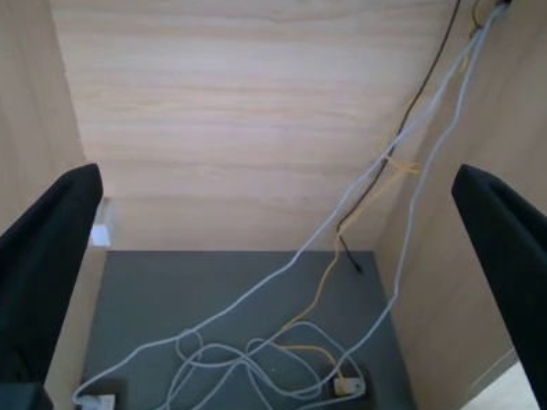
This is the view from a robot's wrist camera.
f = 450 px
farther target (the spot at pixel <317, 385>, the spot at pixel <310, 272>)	the spot at pixel <310, 272>
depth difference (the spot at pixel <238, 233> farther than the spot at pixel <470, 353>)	0.300 m
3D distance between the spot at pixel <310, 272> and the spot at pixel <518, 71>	0.647 m
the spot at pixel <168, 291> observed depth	1.106 m
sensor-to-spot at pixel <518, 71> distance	0.731 m
